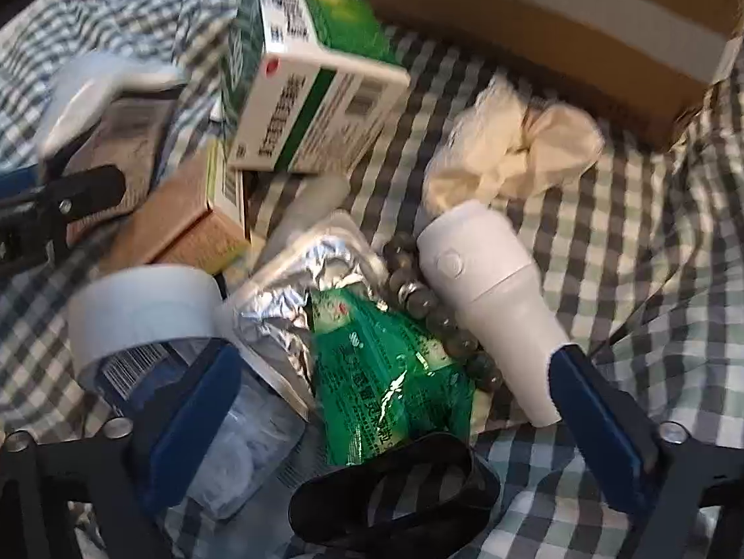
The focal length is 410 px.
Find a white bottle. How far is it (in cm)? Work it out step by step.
Pixel: (489, 303)
Edge pixels: (472, 335), (542, 290)
Size in the image = √((542 - 472)² + (335 - 290)²) = 83 px
True size ≈ 3.2 cm
Distance = focal length × true size / size in the image = 410 × 3.2 / 83 = 15.8 cm
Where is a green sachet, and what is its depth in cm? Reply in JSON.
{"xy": [389, 369], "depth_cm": 13.8}
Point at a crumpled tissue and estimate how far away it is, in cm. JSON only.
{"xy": [516, 152], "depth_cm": 18.5}
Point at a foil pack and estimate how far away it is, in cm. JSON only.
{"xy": [291, 289], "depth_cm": 16.3}
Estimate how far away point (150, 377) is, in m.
0.12
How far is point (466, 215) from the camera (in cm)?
15.6
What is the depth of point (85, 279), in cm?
17.4
